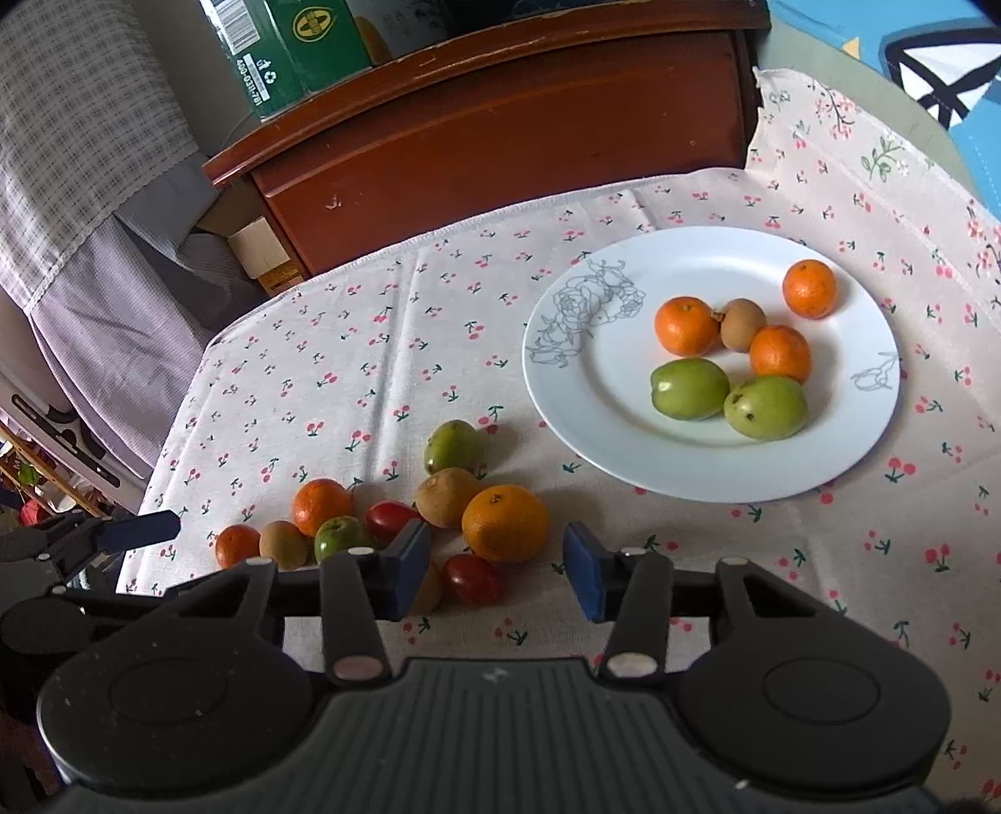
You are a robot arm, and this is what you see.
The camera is 6.9 inches above the work surface.
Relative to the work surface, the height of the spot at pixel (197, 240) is 3.2 inches.
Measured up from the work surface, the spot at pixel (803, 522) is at 0.0 inches.
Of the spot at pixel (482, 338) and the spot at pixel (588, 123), the spot at pixel (482, 338) is lower.
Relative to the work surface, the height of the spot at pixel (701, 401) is 0.8 inches.
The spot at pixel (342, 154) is 4.3 inches above the work surface.
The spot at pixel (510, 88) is 4.4 inches above the work surface.
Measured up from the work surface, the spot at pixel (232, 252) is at 1.4 inches.
